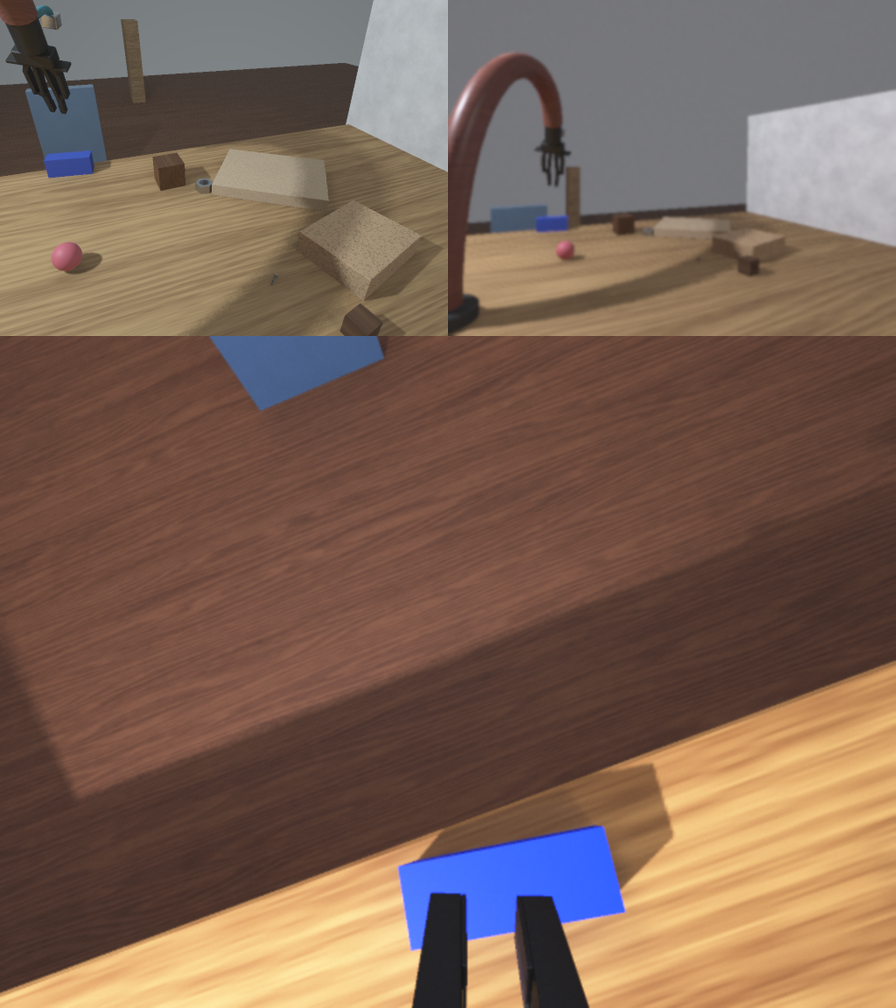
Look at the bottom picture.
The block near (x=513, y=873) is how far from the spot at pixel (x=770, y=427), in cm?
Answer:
about 121.5 centimeters
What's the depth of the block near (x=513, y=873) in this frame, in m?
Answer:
about 0.235 meters
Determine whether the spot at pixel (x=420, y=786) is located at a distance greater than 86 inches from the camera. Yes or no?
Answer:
no
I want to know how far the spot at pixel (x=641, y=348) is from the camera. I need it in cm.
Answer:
about 120.6 centimeters
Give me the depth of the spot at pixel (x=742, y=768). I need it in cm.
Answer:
about 26.9 centimeters
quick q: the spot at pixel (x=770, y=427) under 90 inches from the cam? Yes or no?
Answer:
yes
